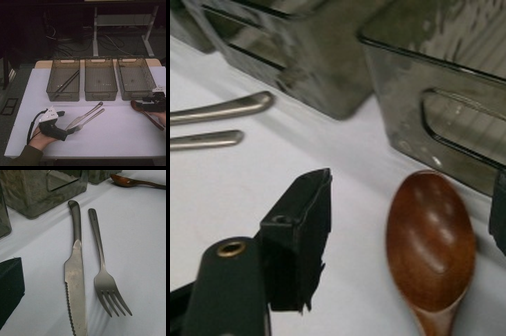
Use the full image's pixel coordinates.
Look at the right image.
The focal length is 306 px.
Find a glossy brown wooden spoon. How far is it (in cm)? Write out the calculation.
Pixel: (431, 245)
Opposite edges: (386, 253), (475, 253)
Size in pixels = 475 - 386 = 89 px
Real size ≈ 4.1 cm
Distance from the camera = focal length · real size / size in pixels = 306 · 4.1 / 89 = 14.1 cm
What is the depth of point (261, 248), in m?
0.066
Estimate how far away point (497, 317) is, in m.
0.128
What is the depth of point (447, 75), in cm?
11.3
